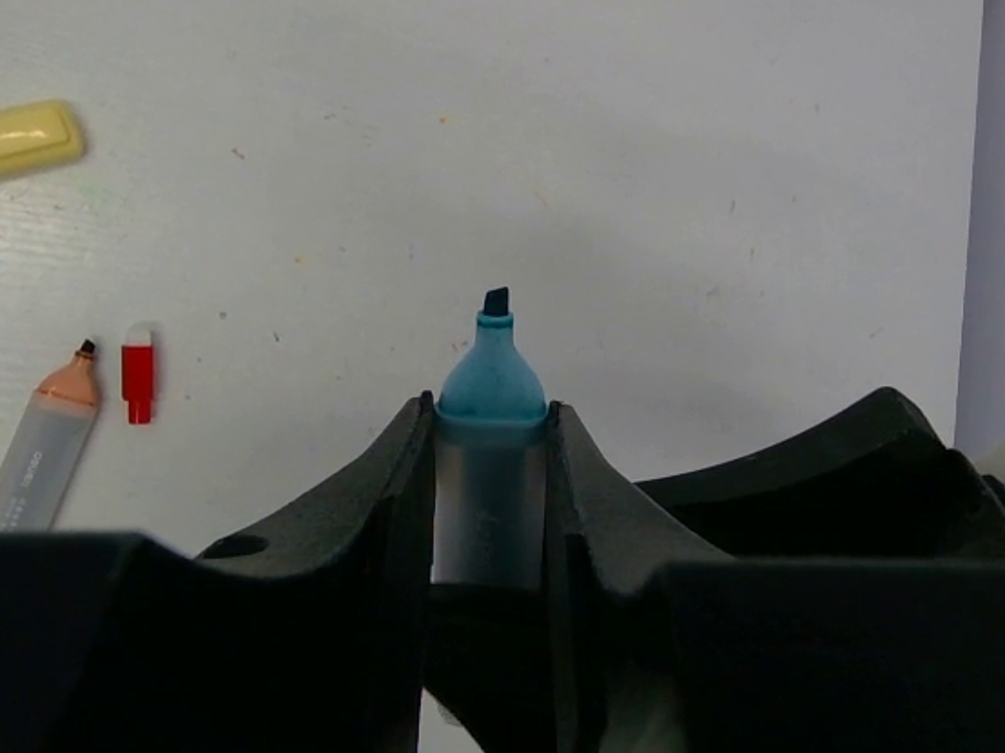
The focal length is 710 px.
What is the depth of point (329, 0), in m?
0.351
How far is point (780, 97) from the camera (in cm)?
50.9
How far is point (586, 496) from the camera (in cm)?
9.3
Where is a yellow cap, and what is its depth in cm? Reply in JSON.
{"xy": [17, 138], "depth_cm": 27.5}
